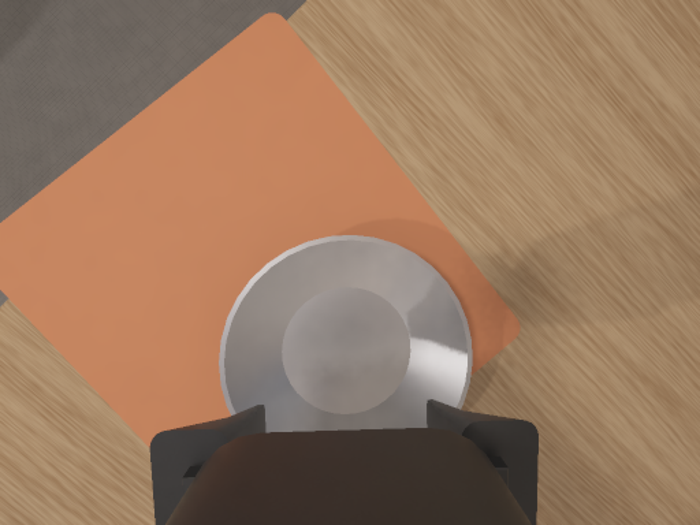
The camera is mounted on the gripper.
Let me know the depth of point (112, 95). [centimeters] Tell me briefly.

From the viewpoint of this photo, point (112, 95) is 83.3 cm away.

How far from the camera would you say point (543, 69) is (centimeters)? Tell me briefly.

Point (543, 69) has a depth from the camera of 21.9 cm.

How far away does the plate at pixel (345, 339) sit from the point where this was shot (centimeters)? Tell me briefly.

Relative to the camera, the plate at pixel (345, 339) sits at a depth of 21.4 cm.

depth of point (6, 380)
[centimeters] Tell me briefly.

The distance between the lens and point (6, 380) is 20.4 cm.

